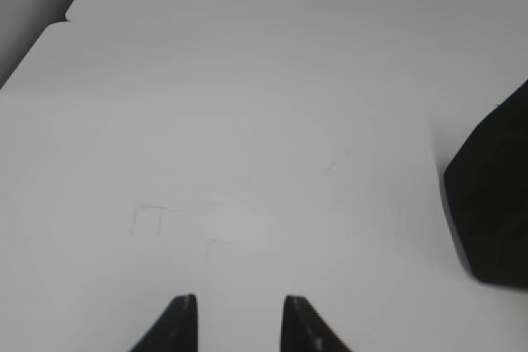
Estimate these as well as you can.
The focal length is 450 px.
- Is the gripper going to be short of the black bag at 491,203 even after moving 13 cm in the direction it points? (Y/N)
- Y
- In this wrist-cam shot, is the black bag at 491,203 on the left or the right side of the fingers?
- right
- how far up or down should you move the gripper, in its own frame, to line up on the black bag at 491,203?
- 3.7 cm down
